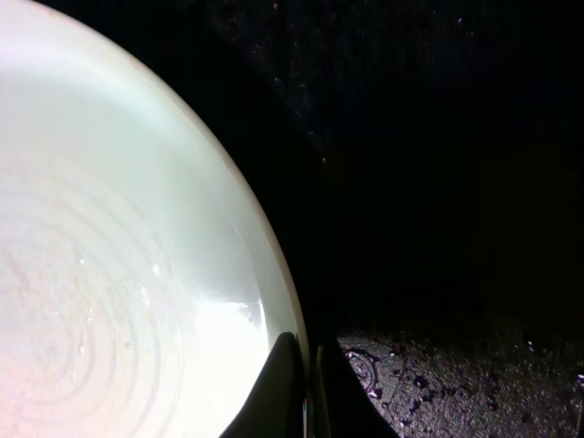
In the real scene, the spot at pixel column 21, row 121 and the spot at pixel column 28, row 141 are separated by 6 mm, point to point.
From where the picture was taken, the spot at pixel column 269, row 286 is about 103 mm away.
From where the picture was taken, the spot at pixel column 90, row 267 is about 112 mm away.
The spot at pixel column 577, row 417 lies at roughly 93 mm from the camera.
